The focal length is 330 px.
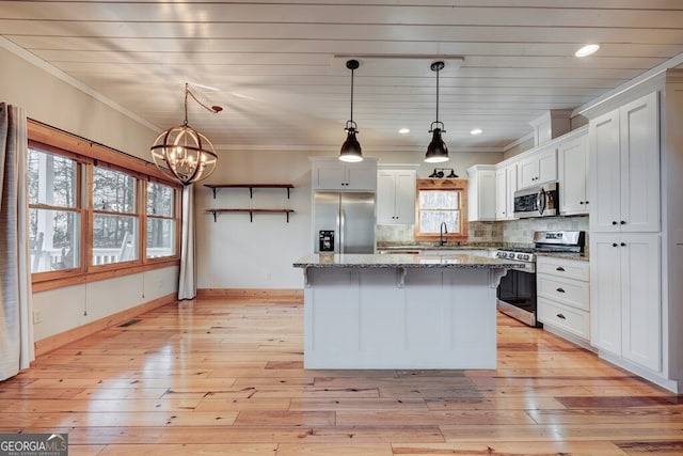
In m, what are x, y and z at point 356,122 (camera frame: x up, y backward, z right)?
(1.40, -4.41, 0.21)

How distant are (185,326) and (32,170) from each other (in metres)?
2.14

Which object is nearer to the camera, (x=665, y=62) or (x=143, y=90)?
(x=665, y=62)

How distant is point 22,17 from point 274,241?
154 inches

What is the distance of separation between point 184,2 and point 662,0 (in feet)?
10.0

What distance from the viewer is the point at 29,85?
9.34 feet

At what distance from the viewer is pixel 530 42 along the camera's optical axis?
2570mm

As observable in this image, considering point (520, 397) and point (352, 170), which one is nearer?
point (520, 397)

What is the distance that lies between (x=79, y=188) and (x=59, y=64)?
1203 millimetres

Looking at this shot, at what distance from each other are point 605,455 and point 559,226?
3135mm

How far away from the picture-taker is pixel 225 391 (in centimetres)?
234

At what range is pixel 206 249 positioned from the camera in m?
5.66

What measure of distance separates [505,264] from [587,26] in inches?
70.6

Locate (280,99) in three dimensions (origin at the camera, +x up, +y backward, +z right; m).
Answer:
(1.44, -3.73, -0.69)

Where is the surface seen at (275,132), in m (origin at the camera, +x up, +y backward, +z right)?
(1.42, -4.98, -0.98)

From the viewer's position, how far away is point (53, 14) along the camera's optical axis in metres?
2.27

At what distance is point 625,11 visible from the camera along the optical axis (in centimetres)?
221

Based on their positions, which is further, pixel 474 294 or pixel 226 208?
pixel 226 208

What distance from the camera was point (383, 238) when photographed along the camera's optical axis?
223 inches

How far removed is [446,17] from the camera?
229cm

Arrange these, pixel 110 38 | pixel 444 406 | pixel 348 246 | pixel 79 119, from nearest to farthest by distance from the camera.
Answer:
pixel 444 406, pixel 110 38, pixel 79 119, pixel 348 246

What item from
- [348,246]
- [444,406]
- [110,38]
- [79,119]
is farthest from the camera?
[348,246]

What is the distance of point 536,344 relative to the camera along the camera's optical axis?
3.35 metres
